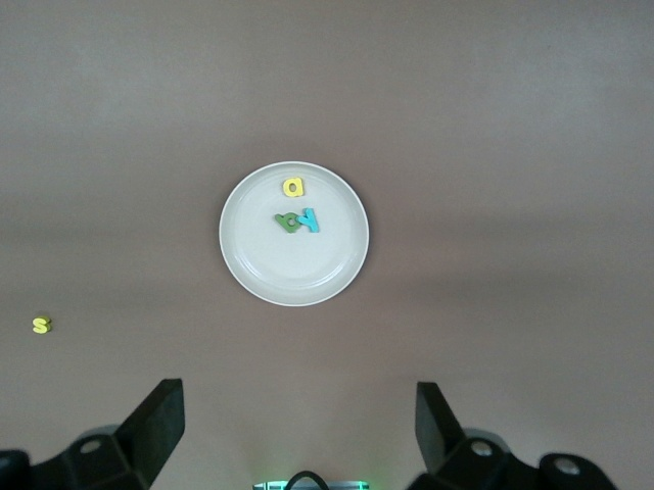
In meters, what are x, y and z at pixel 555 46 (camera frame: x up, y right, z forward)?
(0.251, 0.282, 0.490)

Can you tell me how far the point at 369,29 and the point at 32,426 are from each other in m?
0.780

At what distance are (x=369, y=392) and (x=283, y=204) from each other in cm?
32.3

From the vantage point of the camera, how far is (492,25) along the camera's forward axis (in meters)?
0.483

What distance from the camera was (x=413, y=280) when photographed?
0.569 meters

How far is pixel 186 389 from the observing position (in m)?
0.615

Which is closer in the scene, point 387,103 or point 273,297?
point 387,103

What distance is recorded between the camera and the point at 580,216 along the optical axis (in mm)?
547

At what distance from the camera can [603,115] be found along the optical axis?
512 mm

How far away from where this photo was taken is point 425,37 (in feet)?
1.593

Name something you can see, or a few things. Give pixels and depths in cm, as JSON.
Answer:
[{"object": "beige plate", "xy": [266, 265], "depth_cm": 55.6}]

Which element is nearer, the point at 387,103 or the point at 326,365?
the point at 387,103

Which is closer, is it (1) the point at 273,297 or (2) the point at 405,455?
(1) the point at 273,297

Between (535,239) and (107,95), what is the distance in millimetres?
604

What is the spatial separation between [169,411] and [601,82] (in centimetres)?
60.6

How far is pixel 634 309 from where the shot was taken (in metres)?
0.584

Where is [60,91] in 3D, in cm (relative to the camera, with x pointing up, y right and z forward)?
(19.7, -34.1, 49.7)

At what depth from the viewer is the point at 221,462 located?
654 mm
